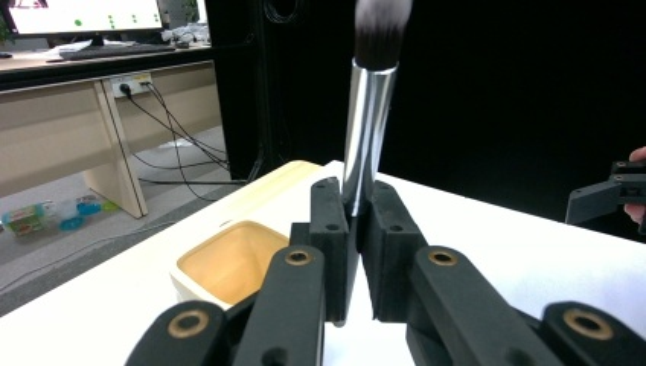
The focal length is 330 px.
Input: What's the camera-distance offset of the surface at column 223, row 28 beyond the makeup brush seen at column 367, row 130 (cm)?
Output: around 113.6 cm
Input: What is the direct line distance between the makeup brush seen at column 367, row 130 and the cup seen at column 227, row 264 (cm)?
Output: around 23.9 cm
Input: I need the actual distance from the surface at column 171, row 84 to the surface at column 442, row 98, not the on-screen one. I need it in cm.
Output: around 121.8 cm
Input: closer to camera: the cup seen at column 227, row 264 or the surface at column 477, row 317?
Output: the surface at column 477, row 317
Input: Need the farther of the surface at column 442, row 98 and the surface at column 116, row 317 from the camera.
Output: the surface at column 442, row 98
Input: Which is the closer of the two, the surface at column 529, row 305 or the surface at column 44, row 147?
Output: the surface at column 529, row 305
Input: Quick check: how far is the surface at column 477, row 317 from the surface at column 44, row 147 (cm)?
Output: around 164.0 cm
